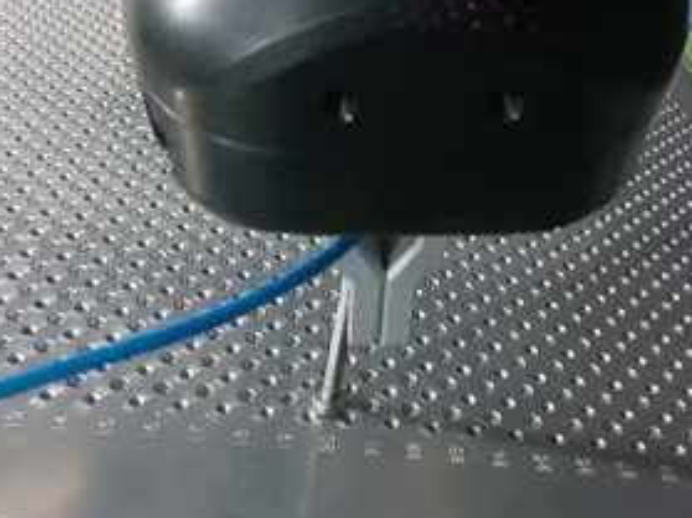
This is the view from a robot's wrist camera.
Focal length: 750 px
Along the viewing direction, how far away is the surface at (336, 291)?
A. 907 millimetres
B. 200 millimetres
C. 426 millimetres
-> C
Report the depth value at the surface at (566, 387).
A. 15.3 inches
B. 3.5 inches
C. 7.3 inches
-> A
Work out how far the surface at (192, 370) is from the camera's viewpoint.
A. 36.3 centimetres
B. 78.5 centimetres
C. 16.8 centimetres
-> A
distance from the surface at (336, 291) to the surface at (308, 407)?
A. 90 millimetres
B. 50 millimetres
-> A
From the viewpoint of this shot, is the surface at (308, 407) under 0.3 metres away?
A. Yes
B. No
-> B
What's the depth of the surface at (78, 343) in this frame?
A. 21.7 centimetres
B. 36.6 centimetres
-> B
